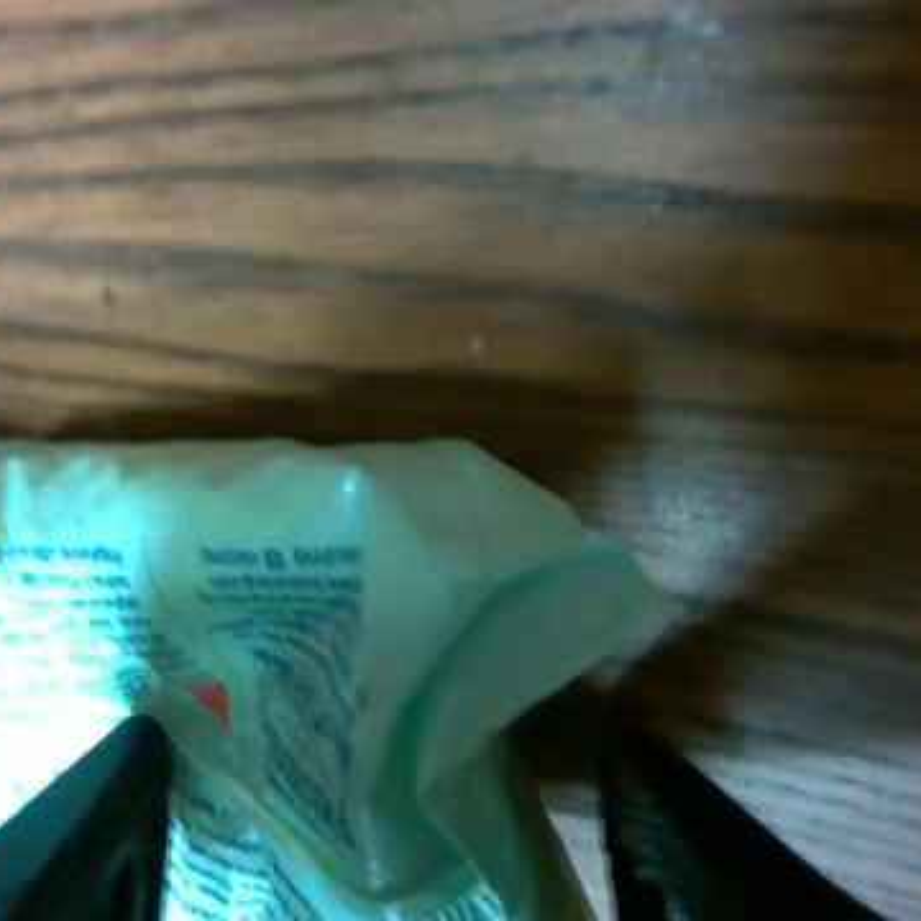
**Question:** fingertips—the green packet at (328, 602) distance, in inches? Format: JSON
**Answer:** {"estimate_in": 1.1}

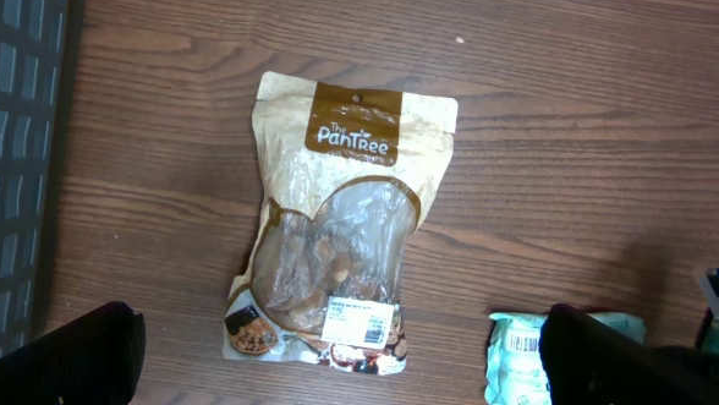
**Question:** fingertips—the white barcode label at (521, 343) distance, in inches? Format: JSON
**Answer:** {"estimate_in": 11.2}

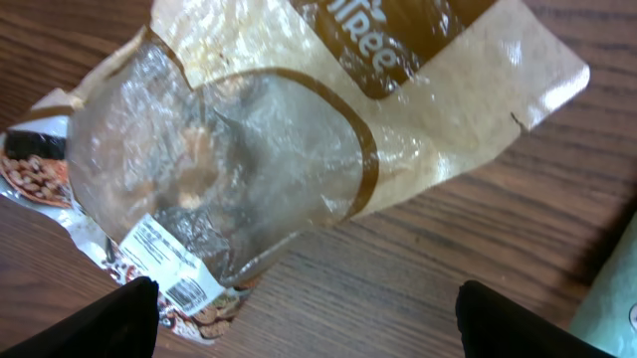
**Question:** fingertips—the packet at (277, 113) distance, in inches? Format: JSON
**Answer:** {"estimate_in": 2.7}

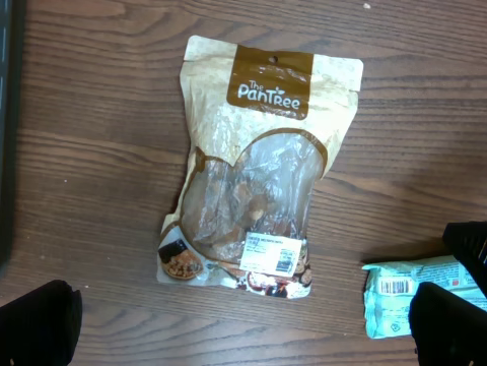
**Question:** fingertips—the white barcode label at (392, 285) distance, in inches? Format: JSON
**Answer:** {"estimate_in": 10.5}

